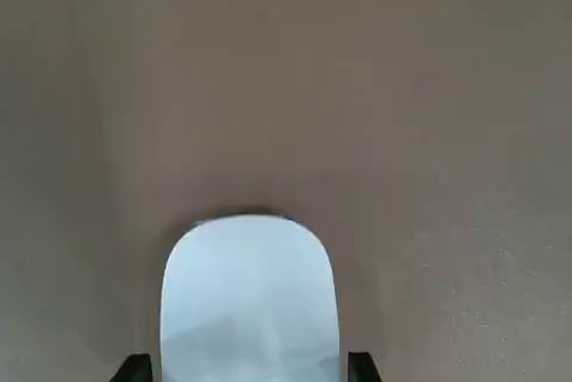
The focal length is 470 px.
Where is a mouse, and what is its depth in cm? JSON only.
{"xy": [248, 310], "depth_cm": 15.1}
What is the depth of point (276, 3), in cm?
16.5
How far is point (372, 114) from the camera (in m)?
0.167
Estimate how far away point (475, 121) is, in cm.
16.8
